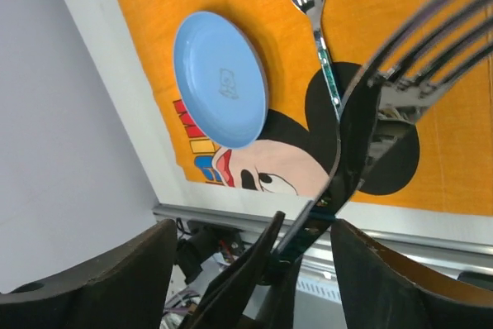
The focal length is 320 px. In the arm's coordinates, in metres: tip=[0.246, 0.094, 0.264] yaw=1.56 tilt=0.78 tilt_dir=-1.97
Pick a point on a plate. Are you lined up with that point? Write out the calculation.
Plate: at (220, 76)
Where the gripper would land, going straight down: (433, 90)
Error right in the image ~ -0.294 m
Error up in the image ~ -0.050 m (as if seen from straight overhead; perspective puts the point's pixel above the landing spot)
Image right, in the arm's axes = (cos(yaw), sin(yaw)) = (cos(1.56), sin(1.56)) = (0.011, 1.000)
Image up, in the arm's axes = (-sin(yaw), cos(yaw)) = (-1.000, 0.011)
Move = error right * image right + error up * image up = -0.294 * (0.011, 1.000) + (-0.050) * (-1.000, 0.011) = (0.047, -0.295) m
Target = tip + move = (0.246, 0.094) + (0.047, -0.295) = (0.293, -0.201) m
Length of the move = sqrt(0.047**2 + (-0.295)**2) = 0.299 m
Lined up (within 0.02 m)? 0.299 >= 0.02, so no
